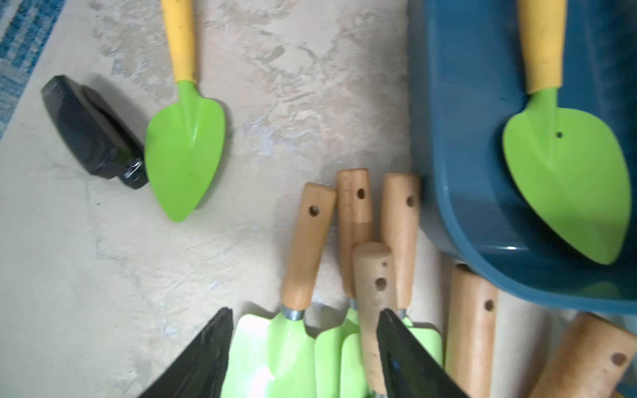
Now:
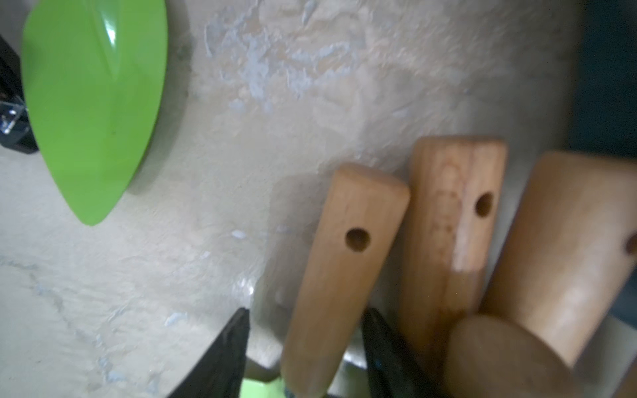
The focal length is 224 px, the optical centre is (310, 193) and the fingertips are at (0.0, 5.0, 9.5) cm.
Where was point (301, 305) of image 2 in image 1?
[290, 249]
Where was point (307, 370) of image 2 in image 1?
[295, 284]
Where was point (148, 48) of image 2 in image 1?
[213, 134]
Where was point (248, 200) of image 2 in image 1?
[262, 209]
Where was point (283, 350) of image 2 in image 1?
[281, 291]
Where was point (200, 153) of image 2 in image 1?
[235, 185]
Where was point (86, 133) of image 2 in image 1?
[176, 174]
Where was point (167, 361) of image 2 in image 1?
[206, 315]
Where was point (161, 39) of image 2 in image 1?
[221, 128]
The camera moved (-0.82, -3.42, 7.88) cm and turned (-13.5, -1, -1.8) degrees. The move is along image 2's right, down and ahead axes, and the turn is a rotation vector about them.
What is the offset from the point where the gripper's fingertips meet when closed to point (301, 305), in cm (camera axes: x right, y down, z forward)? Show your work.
Match in image 1: (290, 249)
Lens distortion: small
With the camera's turn undone = (290, 249) rotated by (13.5, 1, 1.8) degrees = (294, 194)
Shift in y = 194 - 305 = -111 px
Pixels from centre = 194 - 193 = 1 px
Depth = (focal length * move down - pixels from centre * move ahead) / shift = (224 * (-3.42) - 1 * 7.88) / (-111) = (-766.08 - 7.88) / (-111) = -773.96 / (-111) = 7.0 cm
Right of the camera ≈ -0.3 cm
Down from the camera ≈ 3.3 cm
From the fingertips = (right, down, depth) - fingertips = (-0.3, 3.3, 7.0) - (0.0, 5.0, 9.5) = (-0.3, -1.7, -2.5) cm
Between the fingers? no
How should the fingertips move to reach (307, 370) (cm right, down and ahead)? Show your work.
Match in image 1: (295, 284)
Lens distortion: small
With the camera's turn undone = (295, 284) rotated by (13.5, 1, 1.8) degrees = (298, 226)
Shift in y = 226 - 370 = -144 px
Pixels from centre = 226 - 193 = 33 px
Depth = (focal length * move down - pixels from centre * move ahead) / shift = (224 * (-3.42) - 33 * 7.88) / (-144) = (-766.08 - 260.04) / (-144) = -1026.12 / (-144) = 7.1 cm
Right of the camera ≈ -0.1 cm
Down from the camera ≈ 5.3 cm
From the fingertips = (right, down, depth) - fingertips = (-0.1, 5.3, 7.1) - (0.0, 5.0, 9.5) = (-0.1, 0.3, -2.4) cm
Between the fingers? yes
